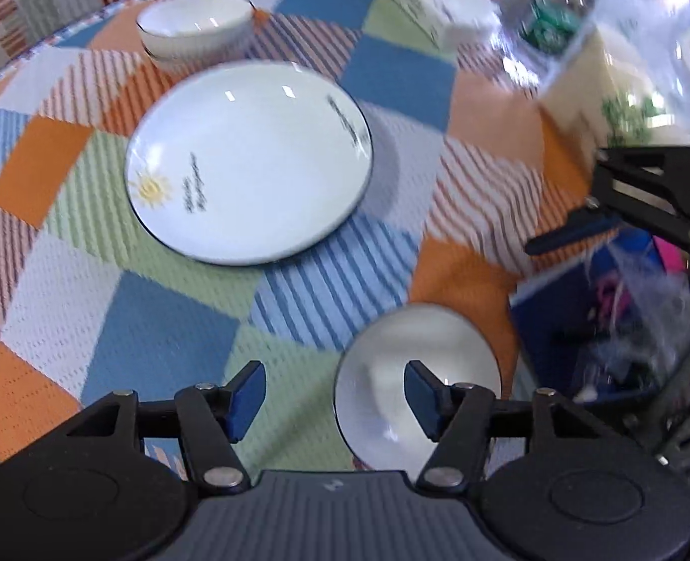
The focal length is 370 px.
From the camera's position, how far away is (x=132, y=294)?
11.18 inches

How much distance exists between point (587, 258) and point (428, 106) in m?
0.237

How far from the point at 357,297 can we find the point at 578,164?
0.314m

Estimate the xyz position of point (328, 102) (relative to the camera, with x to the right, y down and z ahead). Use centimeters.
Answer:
(-1.4, -15.8, 30.7)

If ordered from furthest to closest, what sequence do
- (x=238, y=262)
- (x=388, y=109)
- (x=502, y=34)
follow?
(x=502, y=34), (x=388, y=109), (x=238, y=262)

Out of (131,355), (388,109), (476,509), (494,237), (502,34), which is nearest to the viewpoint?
(476,509)

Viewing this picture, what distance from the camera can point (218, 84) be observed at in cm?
29.8

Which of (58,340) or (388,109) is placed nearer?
(58,340)

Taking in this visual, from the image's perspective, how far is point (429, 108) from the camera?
1.219 feet

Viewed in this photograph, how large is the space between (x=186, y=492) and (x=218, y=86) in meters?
0.340

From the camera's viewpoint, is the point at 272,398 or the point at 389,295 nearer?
the point at 272,398

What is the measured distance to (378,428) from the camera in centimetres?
25.8

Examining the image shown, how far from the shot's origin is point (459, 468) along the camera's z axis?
64 mm

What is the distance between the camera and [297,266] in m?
0.309

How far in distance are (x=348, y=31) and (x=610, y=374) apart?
0.489 metres

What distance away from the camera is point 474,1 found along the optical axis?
368 mm

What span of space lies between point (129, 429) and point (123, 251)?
10.92 inches

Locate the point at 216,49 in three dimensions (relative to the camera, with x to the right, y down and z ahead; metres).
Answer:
(-0.116, -0.213, 0.284)

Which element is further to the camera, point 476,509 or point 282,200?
point 282,200

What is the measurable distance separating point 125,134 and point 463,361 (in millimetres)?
385

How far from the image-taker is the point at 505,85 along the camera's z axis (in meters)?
0.400

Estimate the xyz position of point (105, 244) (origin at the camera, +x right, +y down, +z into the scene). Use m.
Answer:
(-0.218, -0.033, 0.292)

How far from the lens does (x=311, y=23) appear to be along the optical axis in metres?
0.393
